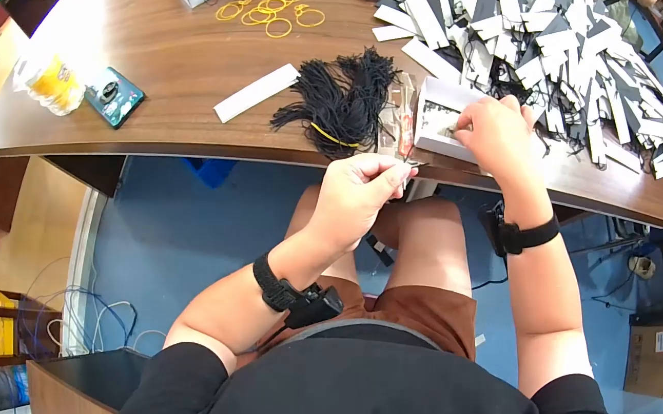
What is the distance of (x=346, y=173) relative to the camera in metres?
0.293

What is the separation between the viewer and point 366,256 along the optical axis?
1095mm

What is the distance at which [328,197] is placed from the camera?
29.4 cm

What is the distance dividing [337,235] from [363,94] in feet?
0.687

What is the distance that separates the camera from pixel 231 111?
40.6cm

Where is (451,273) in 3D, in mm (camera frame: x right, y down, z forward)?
(207, 113, 510)

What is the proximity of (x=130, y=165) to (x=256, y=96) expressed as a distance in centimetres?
107.0

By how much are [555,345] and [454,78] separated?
0.389 metres

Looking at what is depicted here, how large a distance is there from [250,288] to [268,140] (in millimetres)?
189

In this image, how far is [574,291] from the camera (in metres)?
0.276

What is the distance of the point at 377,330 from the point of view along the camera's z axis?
0.452m

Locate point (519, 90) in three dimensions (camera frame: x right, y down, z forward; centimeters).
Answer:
(28.3, -18.5, 40.2)

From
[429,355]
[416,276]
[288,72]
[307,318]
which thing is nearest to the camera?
[429,355]

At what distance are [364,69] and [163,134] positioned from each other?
29.6 centimetres

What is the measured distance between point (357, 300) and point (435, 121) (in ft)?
1.073

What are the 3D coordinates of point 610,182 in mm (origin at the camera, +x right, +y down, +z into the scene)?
(489, -54, 397)

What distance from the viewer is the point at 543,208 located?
28.9cm

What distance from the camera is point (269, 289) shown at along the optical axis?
312mm

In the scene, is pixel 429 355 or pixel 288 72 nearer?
pixel 429 355

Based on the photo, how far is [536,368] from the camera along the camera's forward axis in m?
0.269

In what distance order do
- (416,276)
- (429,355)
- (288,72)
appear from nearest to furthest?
(429,355) → (288,72) → (416,276)

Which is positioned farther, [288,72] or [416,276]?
[416,276]
